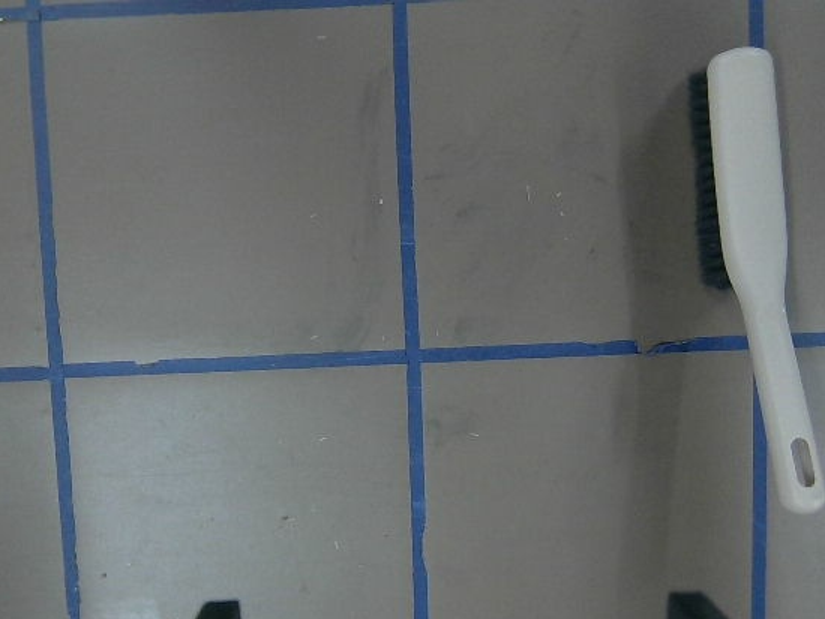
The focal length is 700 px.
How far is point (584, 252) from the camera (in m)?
0.471
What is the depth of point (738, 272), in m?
0.425
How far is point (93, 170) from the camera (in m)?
0.467
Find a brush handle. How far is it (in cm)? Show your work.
Position in the image: (746, 141)
Edge pixels: (734, 50), (790, 510)
Size in pixels = sqrt((790 - 734)^2 + (510 - 50)^2) = 463 px
True size: about 27.3 cm
Depth = focal length * true size / size in pixels = 700 * 27.3 / 463 = 41.3 cm
